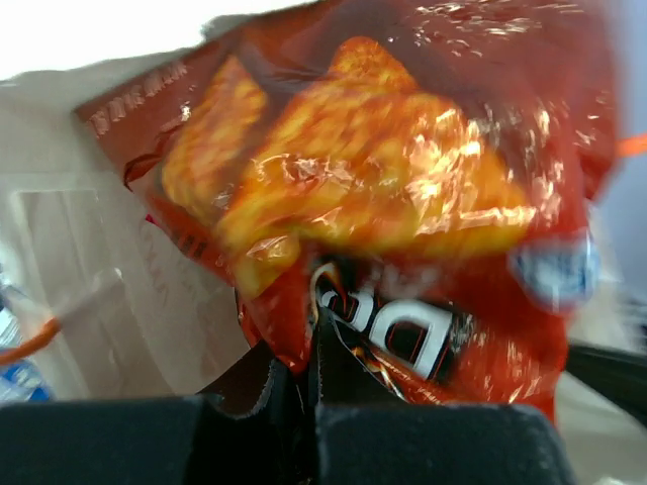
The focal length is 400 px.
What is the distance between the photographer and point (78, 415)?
0.032 meters

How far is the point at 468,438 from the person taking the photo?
0.031 metres

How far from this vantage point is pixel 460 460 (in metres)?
0.030

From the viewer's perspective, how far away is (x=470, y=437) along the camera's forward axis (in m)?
0.031

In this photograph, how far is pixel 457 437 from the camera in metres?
0.032

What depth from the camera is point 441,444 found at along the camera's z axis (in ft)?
0.104

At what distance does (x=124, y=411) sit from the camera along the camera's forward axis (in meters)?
0.037

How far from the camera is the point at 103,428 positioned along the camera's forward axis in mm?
33
